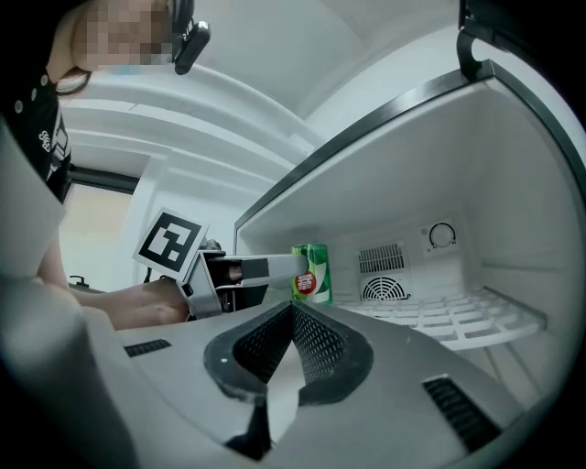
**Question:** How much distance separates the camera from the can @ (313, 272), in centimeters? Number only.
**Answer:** 19.3

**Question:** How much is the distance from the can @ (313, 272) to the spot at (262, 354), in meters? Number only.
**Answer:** 0.135

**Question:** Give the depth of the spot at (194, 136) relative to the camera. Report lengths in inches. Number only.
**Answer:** 29.1

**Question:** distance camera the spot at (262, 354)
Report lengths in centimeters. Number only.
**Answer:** 6.8

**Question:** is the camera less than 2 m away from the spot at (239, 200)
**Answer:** Yes.

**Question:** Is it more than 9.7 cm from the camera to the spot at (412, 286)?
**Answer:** Yes.

